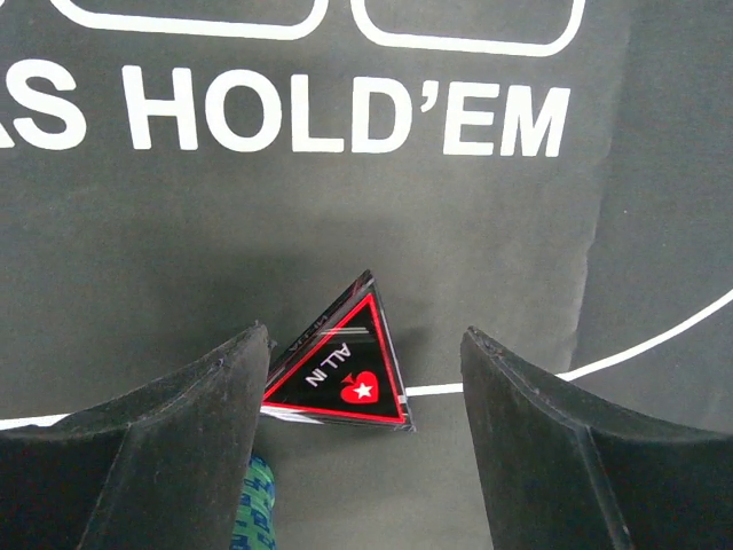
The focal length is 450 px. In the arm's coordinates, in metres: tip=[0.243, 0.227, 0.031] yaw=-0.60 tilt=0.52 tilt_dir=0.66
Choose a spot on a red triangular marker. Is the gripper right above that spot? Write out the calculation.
Red triangular marker: at (339, 377)
Going straight down, the gripper lands at: (358, 327)
Gap right in the picture ≈ -0.007 m
Gap up in the picture ≈ -0.020 m
Picture right, in the arm's axes = (cos(yaw), sin(yaw)) = (cos(-0.60), sin(-0.60)) = (0.825, -0.565)
Picture up, in the arm's axes = (-sin(yaw), cos(yaw)) = (0.565, 0.825)
Move = gap right × picture right + gap up × picture up = -0.007 × (0.825, -0.565) + (-0.020) × (0.565, 0.825) = (-0.017, -0.013) m
New position = tip + move = (0.243, 0.227) + (-0.017, -0.013) = (0.226, 0.214) m
Length of the move = √((-0.017)² + (-0.013)²) = 0.021 m
Lined up (within 0.02 m)? 0.021 ≥ 0.02, so no
